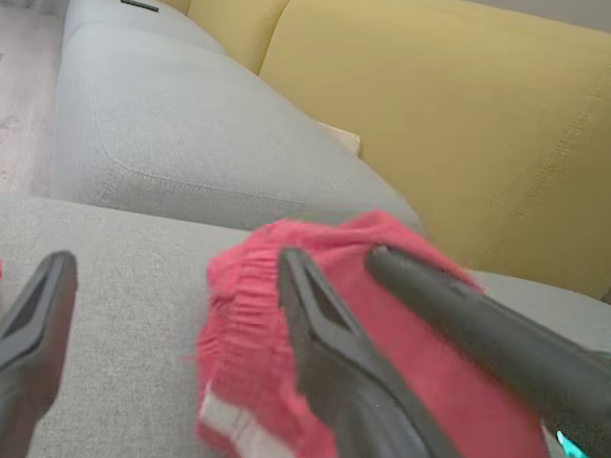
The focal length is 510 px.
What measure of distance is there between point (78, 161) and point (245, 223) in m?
0.26

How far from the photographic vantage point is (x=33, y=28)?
2.61 meters

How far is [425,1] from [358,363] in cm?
124.4

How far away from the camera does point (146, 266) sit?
36.2 cm

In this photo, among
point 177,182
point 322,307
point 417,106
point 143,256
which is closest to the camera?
point 322,307

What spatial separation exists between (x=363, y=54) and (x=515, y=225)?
22.46 inches

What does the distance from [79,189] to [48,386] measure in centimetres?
62.7

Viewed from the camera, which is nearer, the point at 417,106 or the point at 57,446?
the point at 57,446

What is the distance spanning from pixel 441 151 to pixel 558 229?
0.22 metres

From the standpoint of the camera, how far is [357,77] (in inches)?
48.41

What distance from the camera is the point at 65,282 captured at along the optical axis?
8.9 cm

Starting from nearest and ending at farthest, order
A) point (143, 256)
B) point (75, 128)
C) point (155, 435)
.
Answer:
1. point (155, 435)
2. point (143, 256)
3. point (75, 128)

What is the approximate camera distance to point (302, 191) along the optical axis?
2.510 ft

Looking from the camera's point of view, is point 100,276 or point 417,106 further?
point 417,106

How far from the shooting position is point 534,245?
87.2 centimetres

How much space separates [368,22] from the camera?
48.93 inches

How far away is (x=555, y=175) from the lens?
0.82m

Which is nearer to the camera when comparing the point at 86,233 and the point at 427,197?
the point at 86,233

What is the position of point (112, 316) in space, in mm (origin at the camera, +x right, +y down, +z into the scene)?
(-116, 55, 296)

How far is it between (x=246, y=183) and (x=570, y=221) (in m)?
0.49

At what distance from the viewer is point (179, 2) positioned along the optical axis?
2.66 meters

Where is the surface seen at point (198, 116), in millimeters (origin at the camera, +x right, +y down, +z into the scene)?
(-173, -186, 820)

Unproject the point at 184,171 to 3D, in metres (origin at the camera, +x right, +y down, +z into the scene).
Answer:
(-0.159, -0.078, 0.668)
